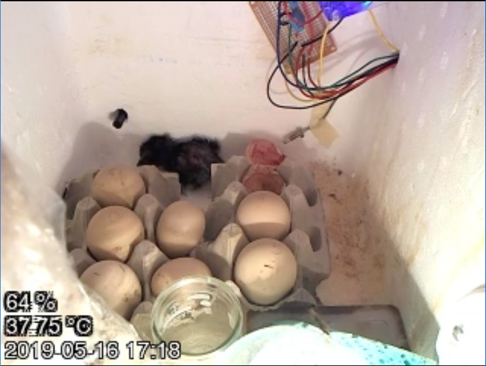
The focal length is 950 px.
* **Euclidean the gray egg carton at column 216, row 227–the glass jar at column 195, row 320:** 0.12 metres
* **the glass jar at column 195, row 320 z-depth:** 0.67 metres
* **deeper object, the spot at column 15, row 168 vs the spot at column 265, row 273:** the spot at column 265, row 273
* **the gray egg carton at column 216, row 227 range from camera:** 0.78 metres
